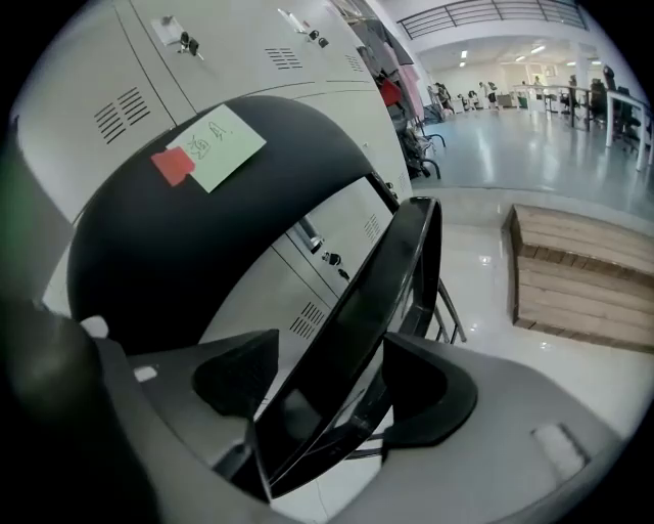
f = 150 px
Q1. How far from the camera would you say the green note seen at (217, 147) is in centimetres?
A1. 11.1

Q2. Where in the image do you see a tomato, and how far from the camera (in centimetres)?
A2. Tomato not found.

